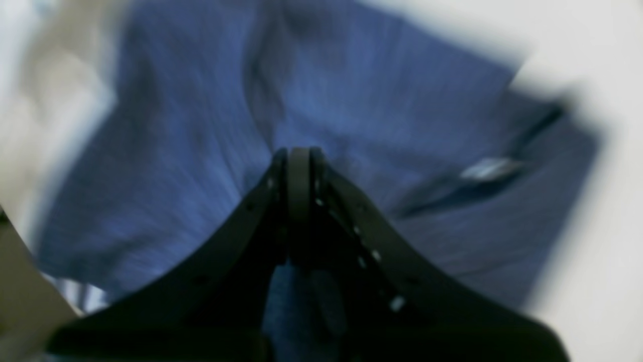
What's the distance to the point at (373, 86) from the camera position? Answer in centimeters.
14.8 centimeters.
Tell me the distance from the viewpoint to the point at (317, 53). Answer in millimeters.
153 millimeters.
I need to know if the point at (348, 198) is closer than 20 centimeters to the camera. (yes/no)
Yes.
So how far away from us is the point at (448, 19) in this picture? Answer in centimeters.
13.8 centimeters.
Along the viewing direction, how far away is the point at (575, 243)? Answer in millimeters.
122 millimeters.
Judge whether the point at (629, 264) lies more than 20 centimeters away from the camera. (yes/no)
No.
